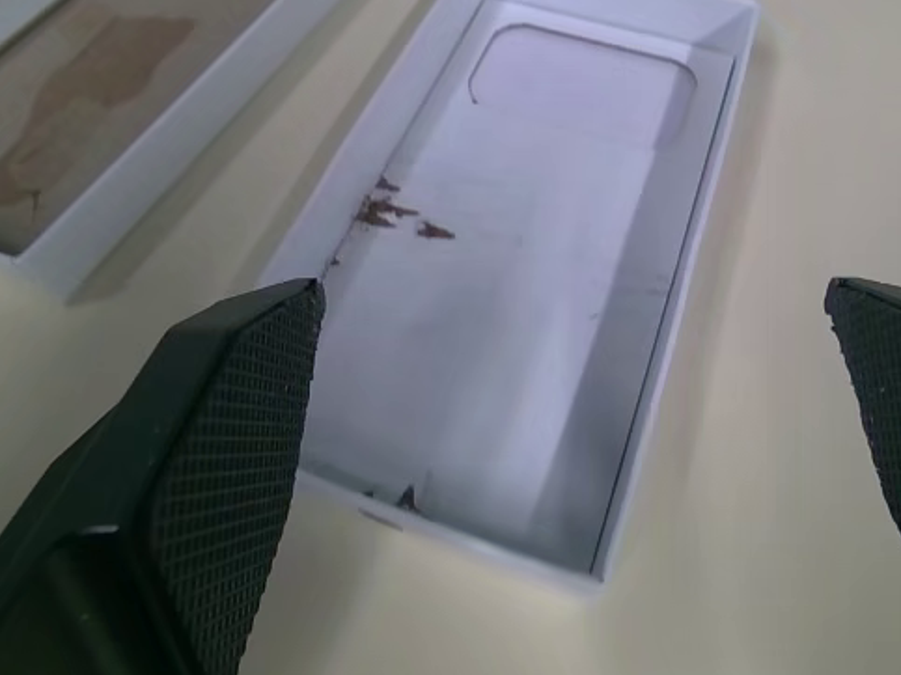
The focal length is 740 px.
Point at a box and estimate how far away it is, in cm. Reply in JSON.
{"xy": [129, 105], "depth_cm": 22.7}
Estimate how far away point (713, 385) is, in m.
0.168
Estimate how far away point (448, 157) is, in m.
0.218
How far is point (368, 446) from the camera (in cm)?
16.8
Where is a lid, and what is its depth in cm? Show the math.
Position in the image: (523, 256)
Edge pixels: (308, 197), (685, 297)
Span in the image = sqrt((685 - 308)^2 + (297 - 197)^2) = 390 px
Physical span: about 10.1 cm
Distance from the camera = focal length * physical span / span in the image = 740 * 10.1 / 390 = 19.2 cm
